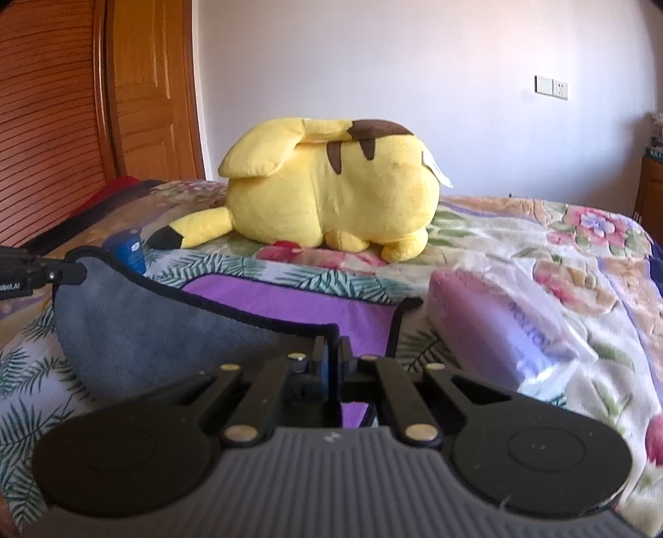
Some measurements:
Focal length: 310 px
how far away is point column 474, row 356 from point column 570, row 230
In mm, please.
distance from point column 570, row 230 to point column 474, row 356 is roughly 528mm
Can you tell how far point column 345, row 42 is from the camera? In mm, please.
Along the camera's viewing axis, point column 345, row 42 is 1155mm out.
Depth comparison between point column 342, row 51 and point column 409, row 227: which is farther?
Given point column 342, row 51 and point column 409, row 227, the farther one from the lens is point column 342, row 51.
